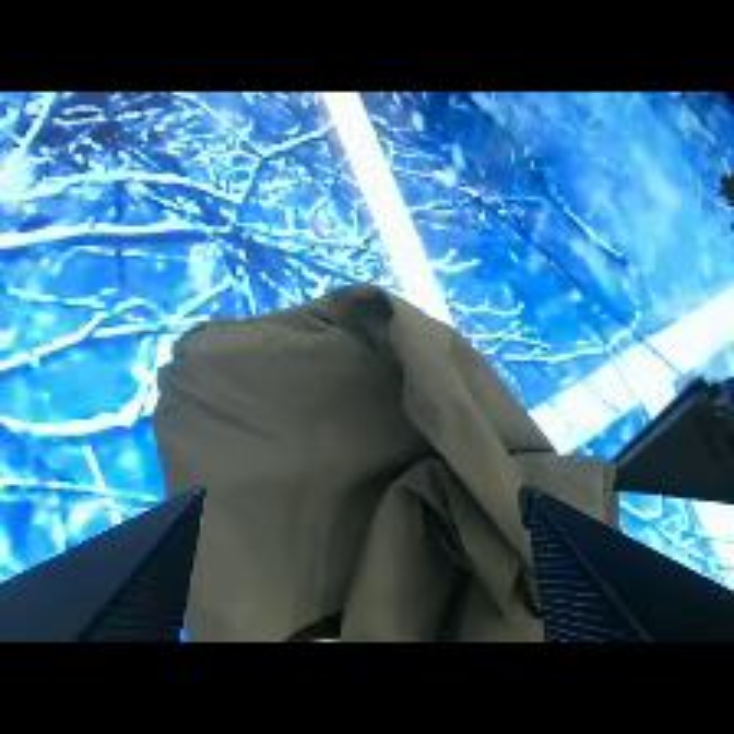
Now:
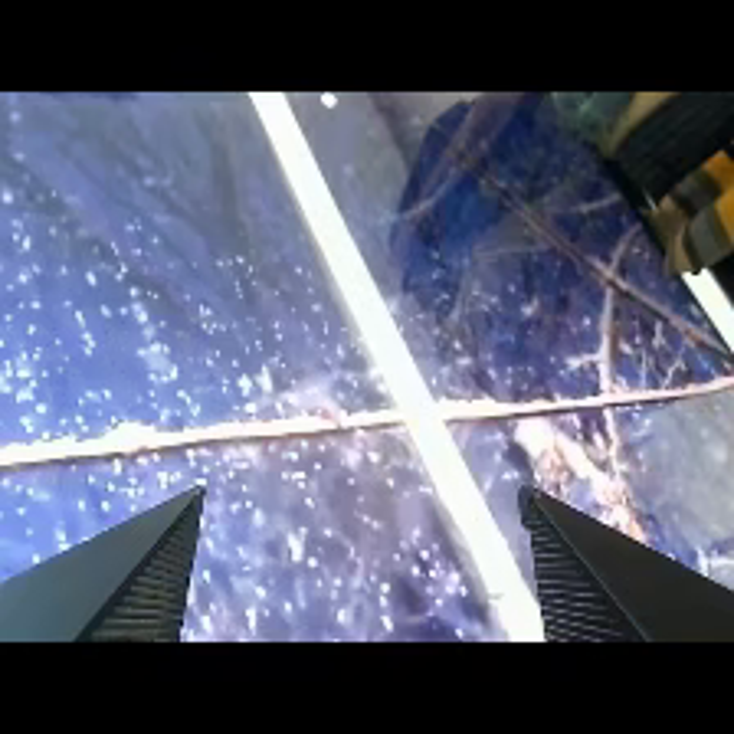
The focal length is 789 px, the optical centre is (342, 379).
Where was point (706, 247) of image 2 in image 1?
out of view
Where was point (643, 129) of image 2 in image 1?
out of view
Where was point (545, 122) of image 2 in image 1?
out of view
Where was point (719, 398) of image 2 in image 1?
out of view
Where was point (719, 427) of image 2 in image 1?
out of view
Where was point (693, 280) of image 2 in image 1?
out of view
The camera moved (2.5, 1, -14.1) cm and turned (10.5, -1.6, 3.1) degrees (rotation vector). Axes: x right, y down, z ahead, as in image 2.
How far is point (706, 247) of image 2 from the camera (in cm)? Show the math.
Same point in image 1: out of view, so can't triangulate
Estimated depth ≈ 93.8 cm
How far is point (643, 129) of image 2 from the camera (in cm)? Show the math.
Same point in image 1: out of view, so can't triangulate
Estimated depth ≈ 100.9 cm
